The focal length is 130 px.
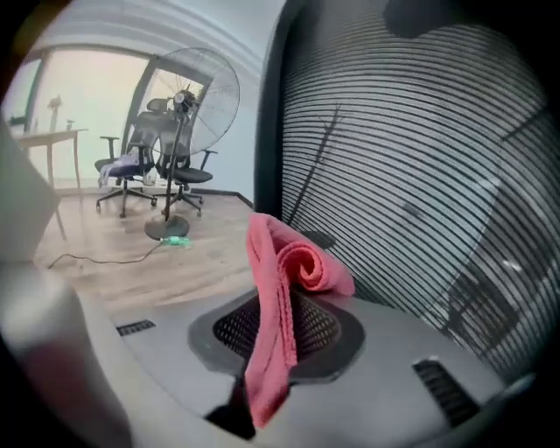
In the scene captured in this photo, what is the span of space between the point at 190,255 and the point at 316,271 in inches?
43.79

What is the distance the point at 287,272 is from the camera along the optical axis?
92 millimetres

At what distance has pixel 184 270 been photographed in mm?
762

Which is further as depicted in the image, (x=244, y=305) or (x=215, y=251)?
(x=215, y=251)

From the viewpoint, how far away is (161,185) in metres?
1.16

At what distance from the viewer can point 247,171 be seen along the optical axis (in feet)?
7.46

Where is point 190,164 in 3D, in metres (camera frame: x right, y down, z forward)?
(-1.194, -0.748, 1.476)

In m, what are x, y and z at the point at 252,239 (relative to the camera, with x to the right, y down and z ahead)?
(-0.021, 0.013, 0.096)

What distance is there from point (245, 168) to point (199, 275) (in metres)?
2.01

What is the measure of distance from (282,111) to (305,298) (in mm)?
151

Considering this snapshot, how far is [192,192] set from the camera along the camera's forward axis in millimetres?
1872

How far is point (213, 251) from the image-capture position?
3.458 feet

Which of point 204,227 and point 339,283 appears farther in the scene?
point 204,227

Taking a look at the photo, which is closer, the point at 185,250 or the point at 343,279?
the point at 343,279

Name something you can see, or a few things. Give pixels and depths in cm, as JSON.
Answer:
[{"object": "chair", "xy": [189, 175], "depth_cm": 118.9}, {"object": "rolled red cloth", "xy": [274, 306], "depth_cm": 7.5}]

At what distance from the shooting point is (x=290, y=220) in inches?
4.57

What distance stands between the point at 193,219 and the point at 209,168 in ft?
3.41

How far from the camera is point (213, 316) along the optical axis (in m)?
0.05
